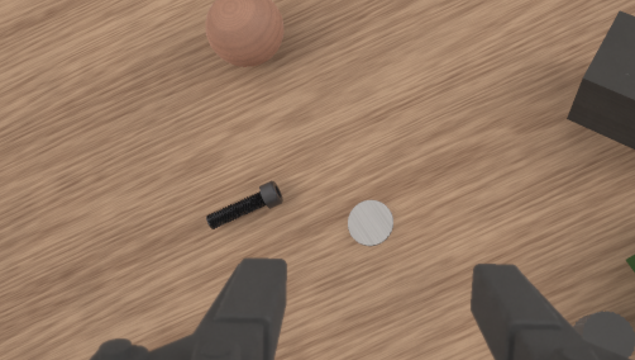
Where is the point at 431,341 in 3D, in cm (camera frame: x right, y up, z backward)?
(5.0, -7.0, -25.0)

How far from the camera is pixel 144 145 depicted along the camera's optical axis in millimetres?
315

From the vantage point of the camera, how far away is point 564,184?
0.252 m

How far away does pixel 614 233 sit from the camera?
241 millimetres

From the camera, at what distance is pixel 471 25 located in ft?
0.933

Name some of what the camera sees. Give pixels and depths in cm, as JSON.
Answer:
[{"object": "bolt", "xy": [247, 205], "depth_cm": 28.0}, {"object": "coin", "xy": [371, 222], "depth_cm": 26.9}, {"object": "ball", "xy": [244, 27], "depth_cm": 27.6}, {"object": "cap", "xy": [607, 332], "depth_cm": 20.8}]

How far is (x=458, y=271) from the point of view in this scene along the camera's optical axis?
25.4cm

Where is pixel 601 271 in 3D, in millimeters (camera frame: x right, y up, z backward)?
(121, -39, -238)

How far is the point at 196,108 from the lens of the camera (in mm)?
313

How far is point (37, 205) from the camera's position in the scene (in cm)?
32.2

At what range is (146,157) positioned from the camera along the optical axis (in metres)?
0.313
